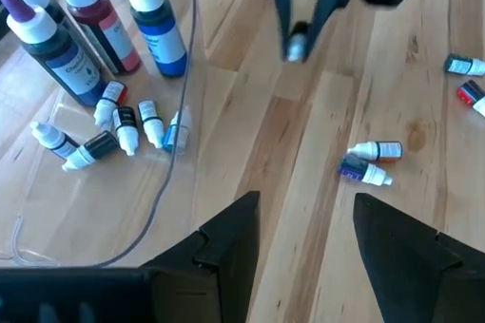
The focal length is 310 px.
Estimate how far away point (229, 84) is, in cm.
33.8
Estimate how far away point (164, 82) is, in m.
0.34
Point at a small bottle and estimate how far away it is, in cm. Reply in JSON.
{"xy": [102, 145], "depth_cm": 27.8}
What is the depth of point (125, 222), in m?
0.27
